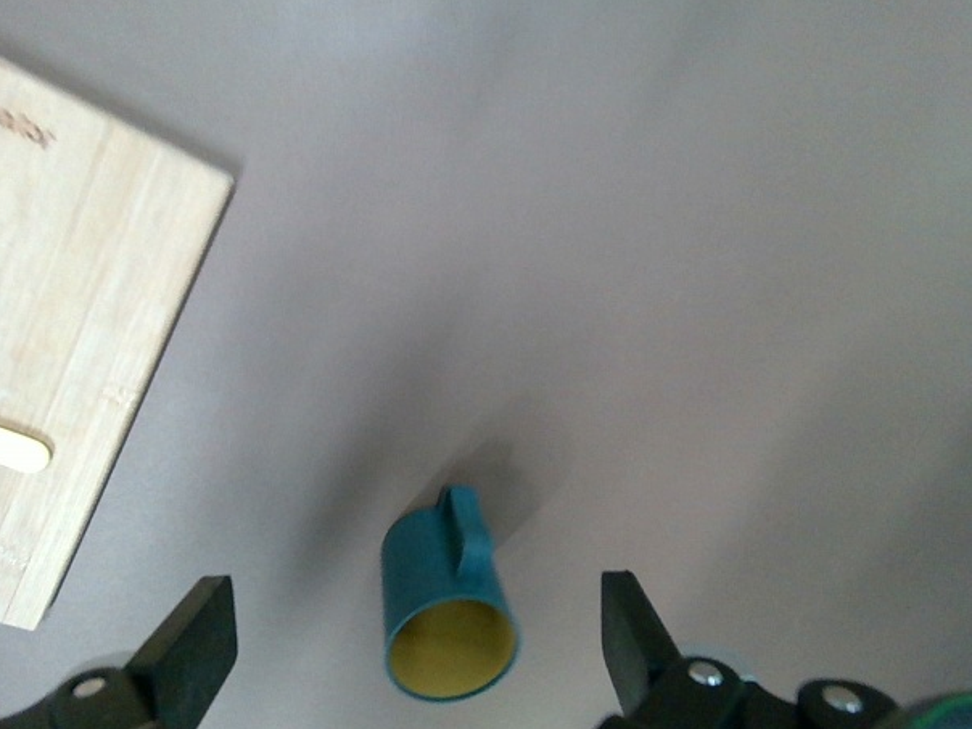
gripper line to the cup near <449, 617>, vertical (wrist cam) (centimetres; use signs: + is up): -14
